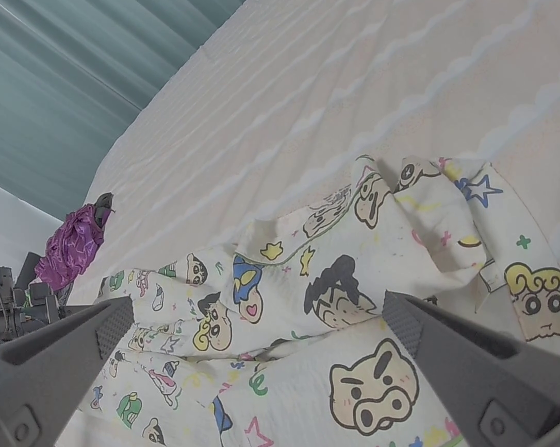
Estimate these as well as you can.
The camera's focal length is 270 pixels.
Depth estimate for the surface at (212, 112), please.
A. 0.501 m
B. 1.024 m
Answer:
A. 0.501 m
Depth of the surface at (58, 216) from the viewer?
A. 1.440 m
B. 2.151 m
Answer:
B. 2.151 m
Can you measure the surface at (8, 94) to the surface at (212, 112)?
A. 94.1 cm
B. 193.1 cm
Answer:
B. 193.1 cm
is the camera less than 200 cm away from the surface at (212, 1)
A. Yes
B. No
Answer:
A. Yes
